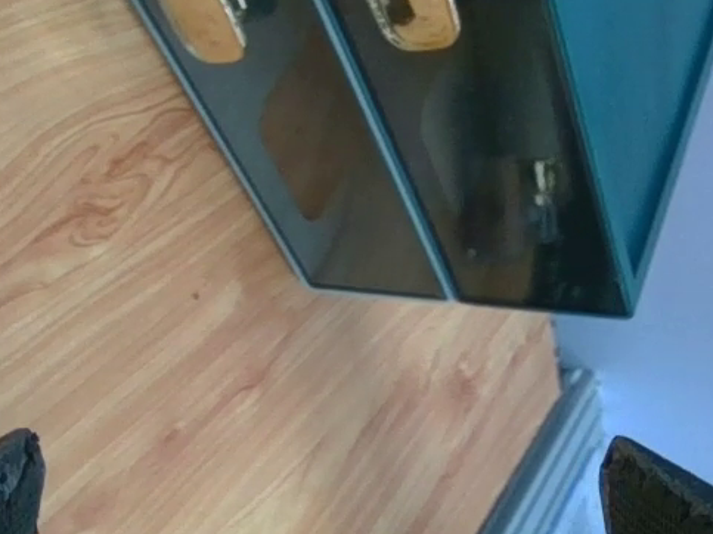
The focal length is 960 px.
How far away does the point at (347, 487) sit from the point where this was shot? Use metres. The camera is 0.521 metres from the point at (347, 487).
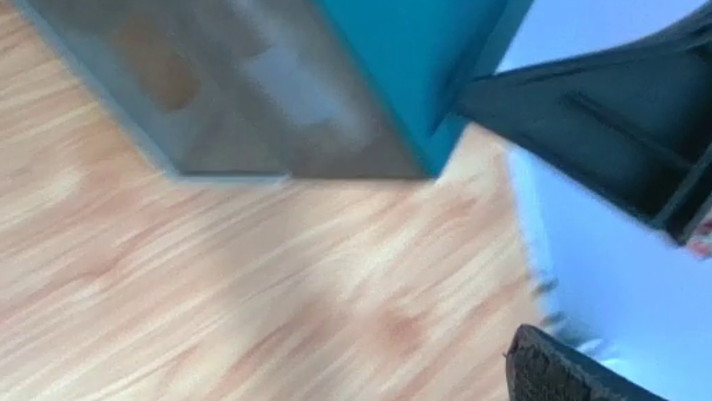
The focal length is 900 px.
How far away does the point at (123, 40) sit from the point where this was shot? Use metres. The camera is 0.355 metres from the point at (123, 40).
